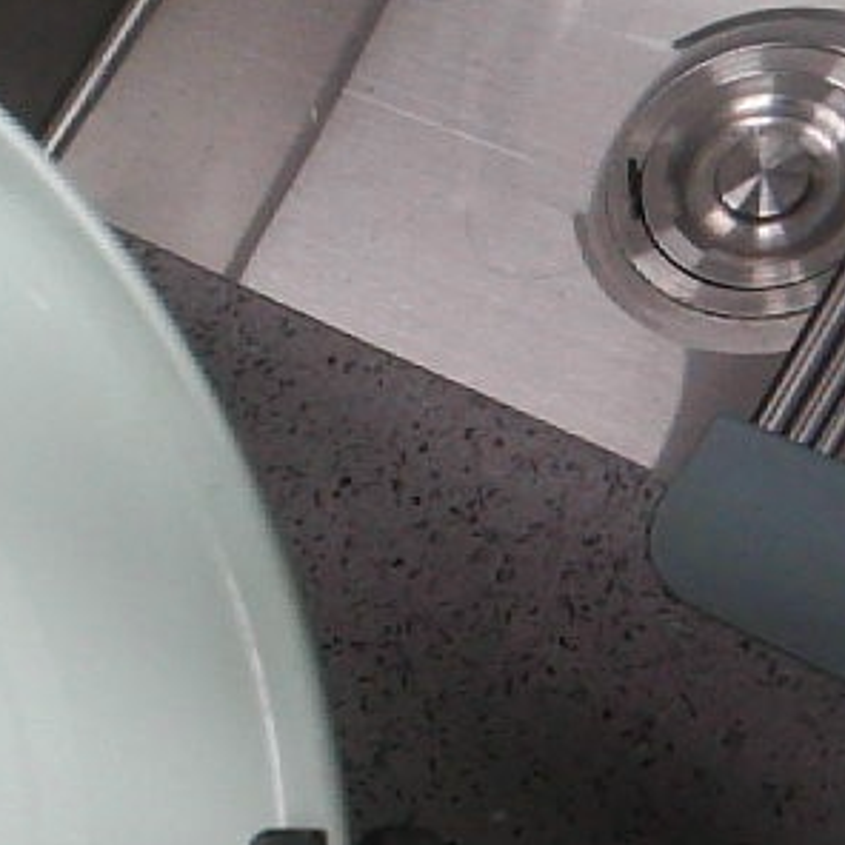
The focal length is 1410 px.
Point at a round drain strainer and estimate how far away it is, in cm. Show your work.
Position in the image: (755, 161)
Opposite edges: (655, 323), (837, 16)
Size in pixels = sqrt((837 - 655)^2 + (323 - 16)^2) = 357 px
Physical size: about 12.4 cm
Distance = focal length * physical size / size in pixels = 1410 * 12.4 / 357 = 49.0 cm
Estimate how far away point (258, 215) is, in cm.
54.0
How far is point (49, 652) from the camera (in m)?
0.138
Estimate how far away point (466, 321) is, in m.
0.502
